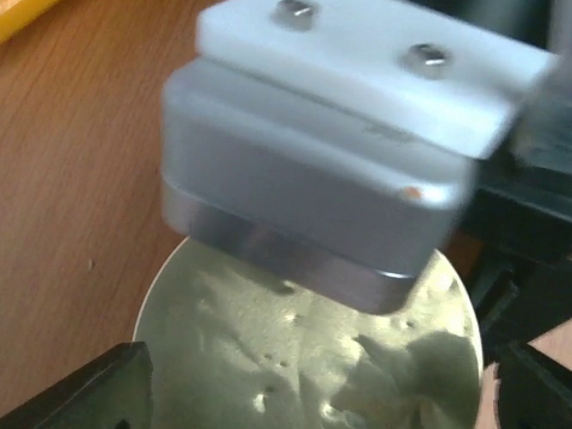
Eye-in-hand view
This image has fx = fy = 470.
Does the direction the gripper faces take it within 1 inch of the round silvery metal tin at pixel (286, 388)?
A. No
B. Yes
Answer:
B.
